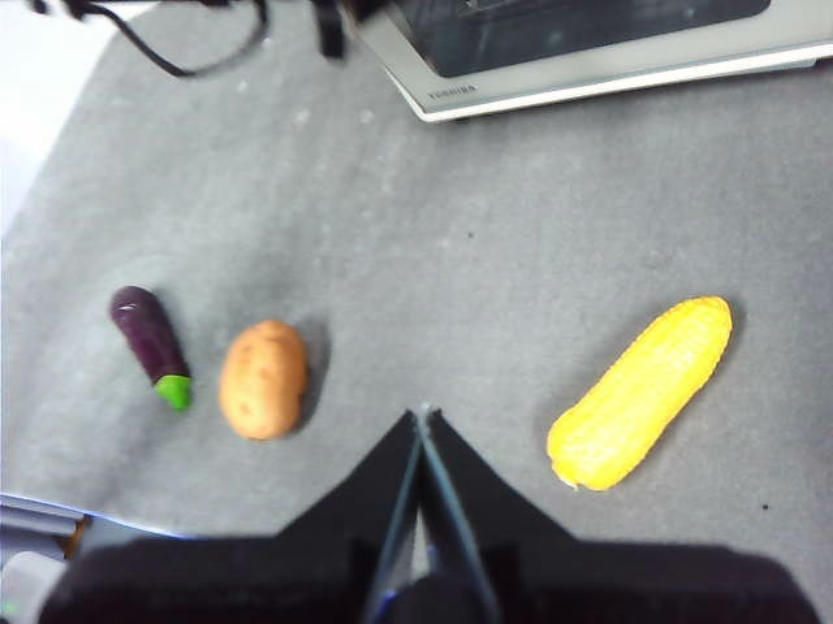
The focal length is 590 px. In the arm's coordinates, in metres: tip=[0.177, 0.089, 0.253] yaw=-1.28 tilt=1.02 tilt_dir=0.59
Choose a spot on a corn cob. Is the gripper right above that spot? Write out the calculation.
Corn cob: at (641, 391)
Where the gripper would land: (613, 581)
Offset right in the picture ≈ 0.037 m
Offset up in the picture ≈ 0.081 m
Picture right, in the arm's axes = (cos(yaw), sin(yaw)) = (cos(-1.28), sin(-1.28)) = (0.287, -0.958)
Picture up, in the arm's axes = (-sin(yaw), cos(yaw)) = (0.958, 0.287)
Move = offset right × picture right + offset up × picture up = 0.037 × (0.287, -0.958) + 0.081 × (0.958, 0.287) = (0.088, -0.012) m
Goal = tip + move = (0.177, 0.089) + (0.088, -0.012) = (0.265, 0.077) m
Distance to move = √(0.088² + (-0.012)²) = 0.089 m
Lined up (within 0.02 m)? 0.089 ≥ 0.02, so no
